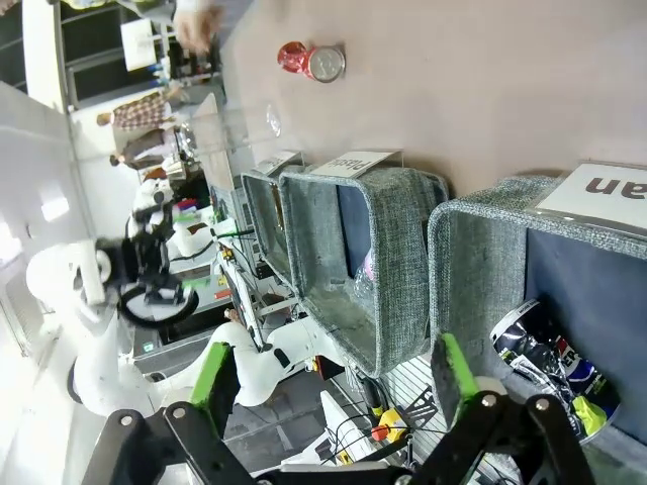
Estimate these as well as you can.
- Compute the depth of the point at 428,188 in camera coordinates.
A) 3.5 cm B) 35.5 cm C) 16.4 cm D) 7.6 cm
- B) 35.5 cm
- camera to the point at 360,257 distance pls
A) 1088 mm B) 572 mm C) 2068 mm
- B) 572 mm
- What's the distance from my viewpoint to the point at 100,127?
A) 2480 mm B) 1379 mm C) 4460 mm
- C) 4460 mm
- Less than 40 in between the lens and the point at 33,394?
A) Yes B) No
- B) No
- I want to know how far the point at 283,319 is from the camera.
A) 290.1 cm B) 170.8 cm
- A) 290.1 cm
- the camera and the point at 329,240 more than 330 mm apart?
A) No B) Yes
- B) Yes
